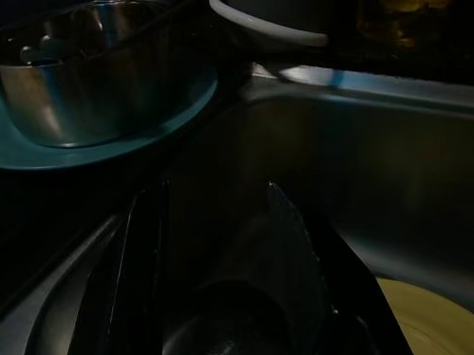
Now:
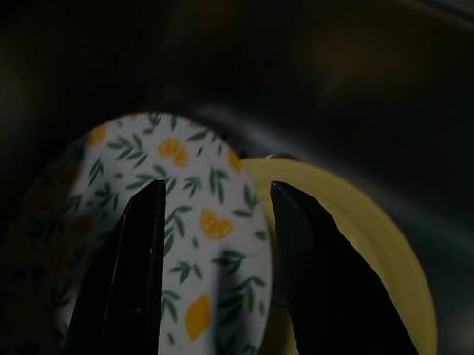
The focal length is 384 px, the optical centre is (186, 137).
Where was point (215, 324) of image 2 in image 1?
out of view
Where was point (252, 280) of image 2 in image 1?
out of view
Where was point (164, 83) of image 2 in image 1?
[252, 215]
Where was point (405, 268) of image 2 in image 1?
out of view
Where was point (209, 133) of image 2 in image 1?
hidden
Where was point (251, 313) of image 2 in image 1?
out of view
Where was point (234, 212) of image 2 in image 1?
hidden
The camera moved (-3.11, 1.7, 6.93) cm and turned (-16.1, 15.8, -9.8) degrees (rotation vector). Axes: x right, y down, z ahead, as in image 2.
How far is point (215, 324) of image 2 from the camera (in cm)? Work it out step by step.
Match in image 1: out of view, so can't triangulate
Depth by eye ≈ 17.0 cm
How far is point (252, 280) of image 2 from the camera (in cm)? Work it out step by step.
Match in image 1: out of view, so can't triangulate
Depth by eye ≈ 16.8 cm
